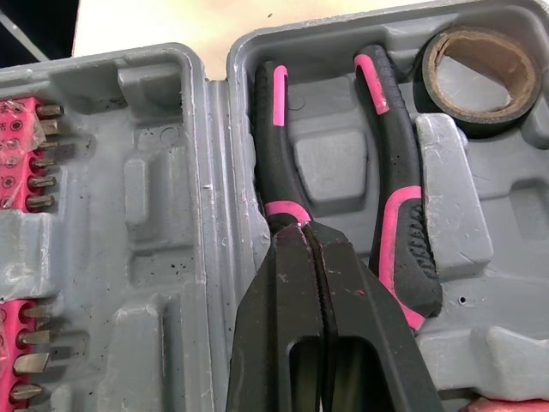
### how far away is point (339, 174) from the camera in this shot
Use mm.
Roughly 119 millimetres from the viewpoint.

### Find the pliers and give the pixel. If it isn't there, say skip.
(396, 215)

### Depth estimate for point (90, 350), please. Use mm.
Somewhere near 111 millimetres.

